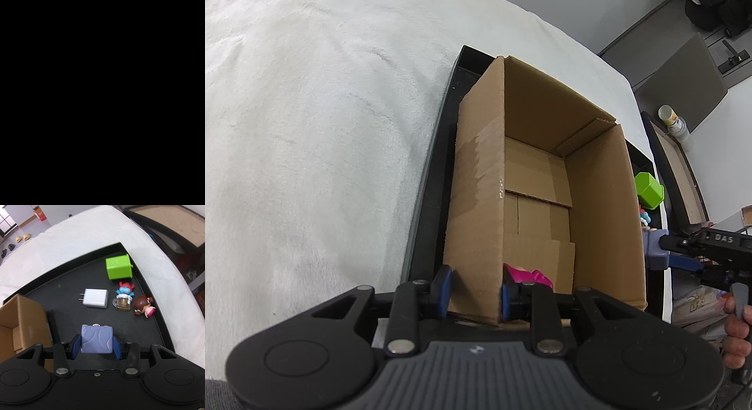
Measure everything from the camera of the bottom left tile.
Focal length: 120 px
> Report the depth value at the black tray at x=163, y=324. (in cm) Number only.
19.6
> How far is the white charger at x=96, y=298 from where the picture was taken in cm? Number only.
24.5
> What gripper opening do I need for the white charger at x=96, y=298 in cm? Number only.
5.2
